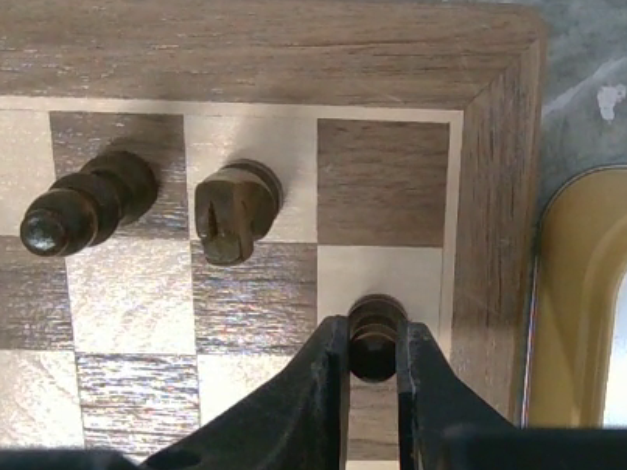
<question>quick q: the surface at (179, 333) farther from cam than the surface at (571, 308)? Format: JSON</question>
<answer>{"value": true}</answer>
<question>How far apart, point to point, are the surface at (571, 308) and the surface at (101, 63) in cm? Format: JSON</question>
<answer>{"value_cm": 11.9}</answer>
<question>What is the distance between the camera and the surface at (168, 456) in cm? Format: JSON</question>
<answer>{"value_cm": 8.1}</answer>
